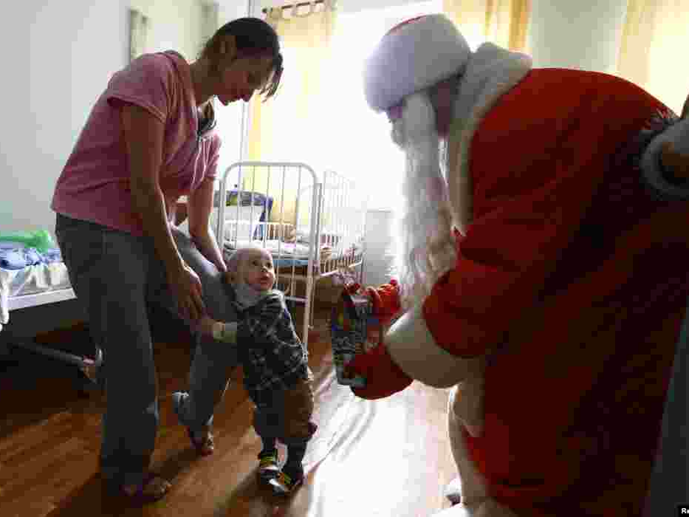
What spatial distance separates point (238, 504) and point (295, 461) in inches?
7.0

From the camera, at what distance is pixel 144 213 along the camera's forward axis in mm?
977

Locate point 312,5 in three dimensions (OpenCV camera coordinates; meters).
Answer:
(-0.25, -2.01, 3.47)

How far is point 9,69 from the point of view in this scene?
6.78ft

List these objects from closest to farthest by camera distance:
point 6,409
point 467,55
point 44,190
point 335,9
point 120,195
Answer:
point 467,55 < point 120,195 < point 6,409 < point 44,190 < point 335,9

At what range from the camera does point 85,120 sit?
98.8 inches

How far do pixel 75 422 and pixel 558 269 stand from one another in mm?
1609

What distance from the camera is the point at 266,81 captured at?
114cm

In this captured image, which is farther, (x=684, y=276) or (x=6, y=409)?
(x=6, y=409)

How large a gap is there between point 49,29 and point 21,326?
60.7 inches

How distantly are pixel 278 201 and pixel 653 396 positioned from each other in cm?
320

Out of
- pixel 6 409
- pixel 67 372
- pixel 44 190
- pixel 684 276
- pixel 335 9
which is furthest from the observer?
pixel 335 9

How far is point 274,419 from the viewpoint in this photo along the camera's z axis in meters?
1.26

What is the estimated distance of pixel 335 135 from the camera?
11.5 ft

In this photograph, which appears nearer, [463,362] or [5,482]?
[463,362]

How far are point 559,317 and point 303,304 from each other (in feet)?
9.25

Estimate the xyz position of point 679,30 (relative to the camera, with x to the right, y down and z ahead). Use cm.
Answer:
(197, -134, 264)

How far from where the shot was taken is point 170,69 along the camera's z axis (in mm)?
1006

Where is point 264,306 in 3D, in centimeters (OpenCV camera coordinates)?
(-22, 13, 121)

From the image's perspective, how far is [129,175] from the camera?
3.22 ft

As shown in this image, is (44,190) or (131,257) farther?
(44,190)

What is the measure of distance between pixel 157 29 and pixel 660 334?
336cm

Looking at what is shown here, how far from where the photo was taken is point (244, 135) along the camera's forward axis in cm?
387
